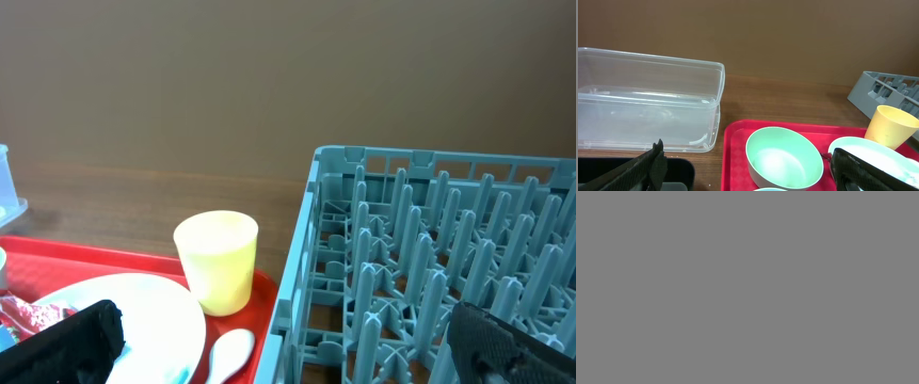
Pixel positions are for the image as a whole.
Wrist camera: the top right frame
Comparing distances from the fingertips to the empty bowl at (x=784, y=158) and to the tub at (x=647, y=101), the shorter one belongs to the tub.
